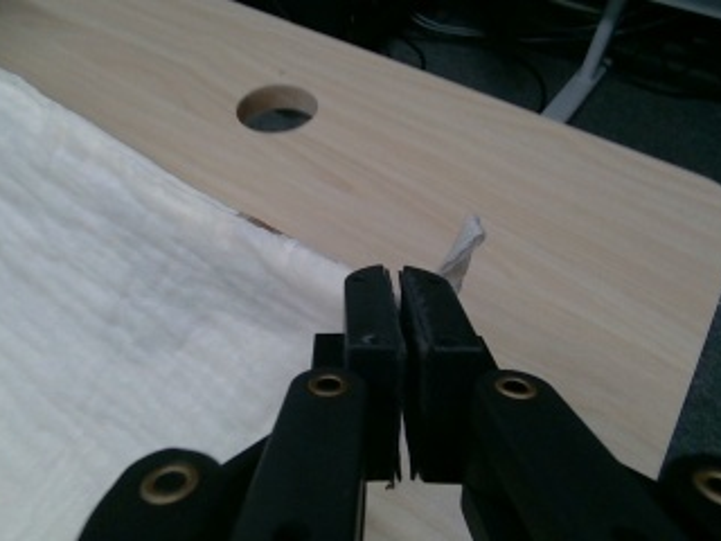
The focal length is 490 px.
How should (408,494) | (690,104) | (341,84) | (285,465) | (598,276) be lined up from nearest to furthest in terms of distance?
1. (285,465)
2. (408,494)
3. (598,276)
4. (341,84)
5. (690,104)

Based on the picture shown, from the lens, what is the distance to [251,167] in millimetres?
268

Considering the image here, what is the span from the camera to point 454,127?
11.35 inches

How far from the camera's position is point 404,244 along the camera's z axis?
23.6 centimetres

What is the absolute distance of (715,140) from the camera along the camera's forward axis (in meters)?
1.312

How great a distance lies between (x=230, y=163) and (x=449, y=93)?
0.143 m

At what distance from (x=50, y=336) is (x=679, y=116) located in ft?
5.292

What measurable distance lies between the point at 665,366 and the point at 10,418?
0.259m

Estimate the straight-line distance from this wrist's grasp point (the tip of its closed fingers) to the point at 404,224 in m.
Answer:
0.135

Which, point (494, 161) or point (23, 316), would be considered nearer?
point (23, 316)

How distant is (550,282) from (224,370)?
0.480ft

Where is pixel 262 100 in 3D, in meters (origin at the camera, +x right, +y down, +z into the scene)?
(-0.064, -0.110, 0.314)

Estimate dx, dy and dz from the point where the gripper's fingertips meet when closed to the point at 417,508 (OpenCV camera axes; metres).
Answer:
(0.015, 0.075, 0.055)

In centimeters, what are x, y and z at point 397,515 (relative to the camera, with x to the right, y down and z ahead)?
(1.3, 8.3, 16.6)

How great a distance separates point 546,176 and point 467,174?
0.042 meters

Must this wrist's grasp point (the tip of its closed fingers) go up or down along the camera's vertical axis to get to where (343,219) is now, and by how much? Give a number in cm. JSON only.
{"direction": "up", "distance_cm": 3.2}

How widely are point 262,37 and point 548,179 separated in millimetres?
224

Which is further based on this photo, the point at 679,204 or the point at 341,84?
the point at 341,84

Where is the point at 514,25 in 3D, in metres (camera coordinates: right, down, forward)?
(0.497, -0.790, 1.589)

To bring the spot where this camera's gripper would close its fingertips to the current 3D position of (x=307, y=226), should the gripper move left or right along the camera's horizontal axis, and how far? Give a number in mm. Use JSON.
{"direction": "left", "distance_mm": 31}

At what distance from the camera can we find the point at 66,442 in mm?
176

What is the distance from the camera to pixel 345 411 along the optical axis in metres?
0.064

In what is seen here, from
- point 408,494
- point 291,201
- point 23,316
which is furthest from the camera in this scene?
point 291,201

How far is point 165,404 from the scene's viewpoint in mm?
178

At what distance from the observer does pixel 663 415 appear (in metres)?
0.189

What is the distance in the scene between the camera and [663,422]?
18.8 centimetres

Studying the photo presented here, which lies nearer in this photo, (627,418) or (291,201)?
(627,418)
